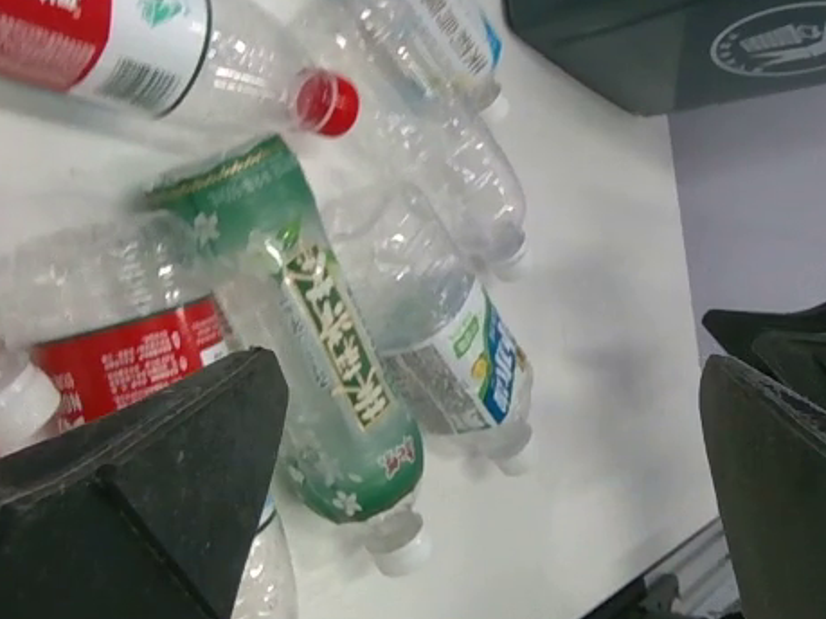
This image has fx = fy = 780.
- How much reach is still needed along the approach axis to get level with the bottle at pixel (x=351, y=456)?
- About 7.6 cm.
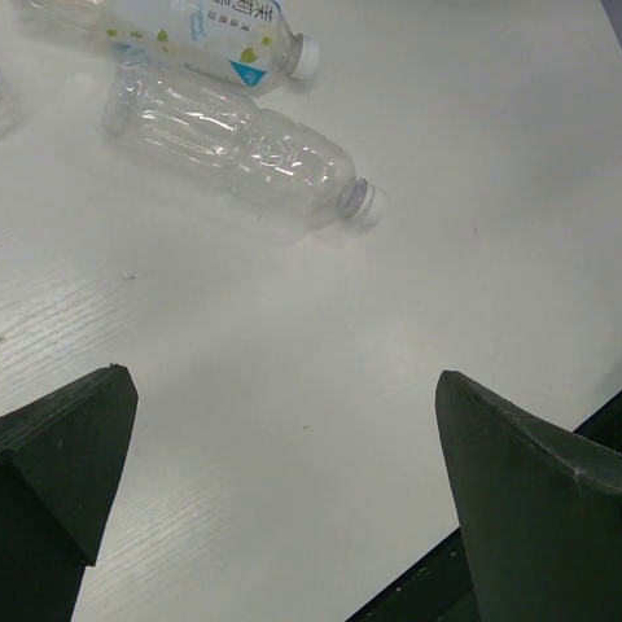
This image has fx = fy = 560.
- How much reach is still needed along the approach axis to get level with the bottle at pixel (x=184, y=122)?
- About 29.1 cm.
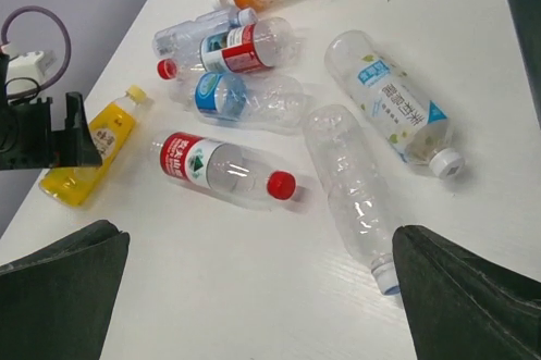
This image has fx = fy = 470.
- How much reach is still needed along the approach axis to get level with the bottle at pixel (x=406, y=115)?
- About 25.5 cm.
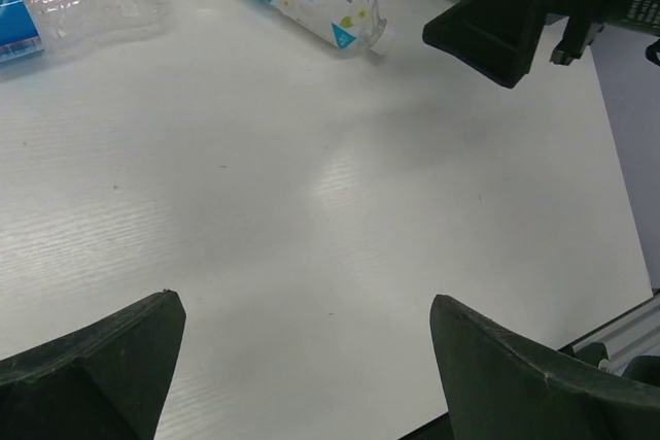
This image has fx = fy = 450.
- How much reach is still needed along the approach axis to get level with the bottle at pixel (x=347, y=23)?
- About 34.5 cm.
